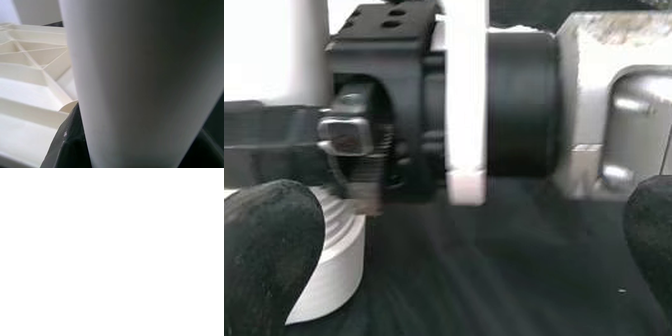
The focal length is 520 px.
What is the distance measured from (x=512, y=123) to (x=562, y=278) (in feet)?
0.32

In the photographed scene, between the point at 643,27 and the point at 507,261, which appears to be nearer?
the point at 643,27

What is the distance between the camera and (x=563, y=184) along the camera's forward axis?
143 mm

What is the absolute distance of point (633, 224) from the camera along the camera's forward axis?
99 mm

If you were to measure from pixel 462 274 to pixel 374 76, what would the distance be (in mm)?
103

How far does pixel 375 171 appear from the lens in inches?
4.89

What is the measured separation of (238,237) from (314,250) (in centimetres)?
2.7

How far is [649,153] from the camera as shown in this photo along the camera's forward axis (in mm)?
132

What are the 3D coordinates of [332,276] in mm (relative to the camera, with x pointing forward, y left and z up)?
(163, 37, -35)

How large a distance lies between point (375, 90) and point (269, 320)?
0.213 feet

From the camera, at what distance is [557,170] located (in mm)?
142

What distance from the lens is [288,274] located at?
0.08 metres

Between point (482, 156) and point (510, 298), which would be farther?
point (510, 298)

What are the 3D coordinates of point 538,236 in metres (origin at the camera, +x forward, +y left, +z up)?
(0.216, -0.037, -0.029)

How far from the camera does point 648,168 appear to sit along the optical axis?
13.4cm

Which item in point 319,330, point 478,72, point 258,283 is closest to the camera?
point 258,283

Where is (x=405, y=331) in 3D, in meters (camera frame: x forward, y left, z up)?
(0.180, 0.015, -0.057)

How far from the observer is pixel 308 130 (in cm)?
12.0

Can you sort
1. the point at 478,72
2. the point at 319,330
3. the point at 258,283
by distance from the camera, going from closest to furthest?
the point at 258,283, the point at 478,72, the point at 319,330

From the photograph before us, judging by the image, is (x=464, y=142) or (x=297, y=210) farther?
(x=464, y=142)

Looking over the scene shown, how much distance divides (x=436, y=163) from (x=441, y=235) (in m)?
0.09

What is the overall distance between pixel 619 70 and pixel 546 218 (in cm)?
10.9

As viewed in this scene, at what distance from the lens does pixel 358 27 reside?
135 millimetres
